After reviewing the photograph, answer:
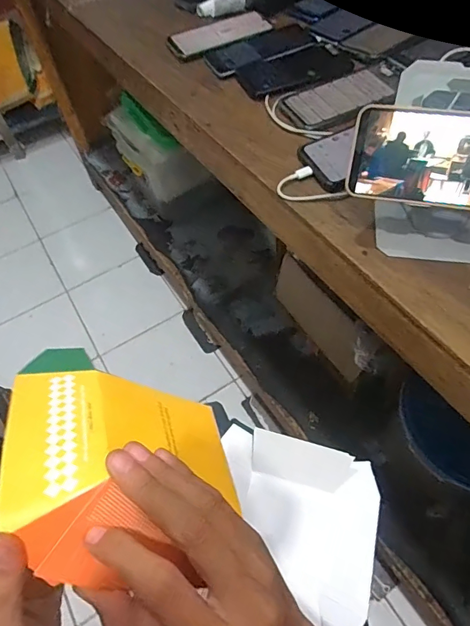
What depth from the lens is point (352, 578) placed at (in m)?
0.404

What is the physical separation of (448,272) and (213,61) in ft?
1.595

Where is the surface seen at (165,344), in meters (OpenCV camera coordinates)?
(-0.215, 0.099, 1.299)

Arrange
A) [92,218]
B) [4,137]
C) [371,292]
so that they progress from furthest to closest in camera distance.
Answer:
[4,137], [92,218], [371,292]

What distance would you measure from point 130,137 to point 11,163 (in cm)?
94.3

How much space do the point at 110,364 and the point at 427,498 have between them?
0.911 m

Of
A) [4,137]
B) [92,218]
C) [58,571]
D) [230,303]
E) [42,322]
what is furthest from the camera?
[4,137]

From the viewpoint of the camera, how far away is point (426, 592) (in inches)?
31.64

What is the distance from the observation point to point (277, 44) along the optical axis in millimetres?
668

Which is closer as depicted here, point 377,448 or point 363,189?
point 363,189

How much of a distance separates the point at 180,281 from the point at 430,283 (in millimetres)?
945

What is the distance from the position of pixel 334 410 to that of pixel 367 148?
717 millimetres

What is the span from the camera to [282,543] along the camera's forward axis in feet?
1.426

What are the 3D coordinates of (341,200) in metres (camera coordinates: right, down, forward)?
(0.120, -0.126, 0.469)

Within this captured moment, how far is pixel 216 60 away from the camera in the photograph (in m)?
0.648

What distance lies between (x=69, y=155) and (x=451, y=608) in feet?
6.503

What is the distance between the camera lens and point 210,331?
130.6cm

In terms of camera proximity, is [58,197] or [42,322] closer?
[42,322]

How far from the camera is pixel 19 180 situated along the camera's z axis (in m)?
1.826

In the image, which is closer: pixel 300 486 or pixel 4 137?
pixel 300 486

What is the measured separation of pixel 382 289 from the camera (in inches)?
15.97

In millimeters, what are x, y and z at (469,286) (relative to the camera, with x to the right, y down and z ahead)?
(222, -25, 396)

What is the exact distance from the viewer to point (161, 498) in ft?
0.603
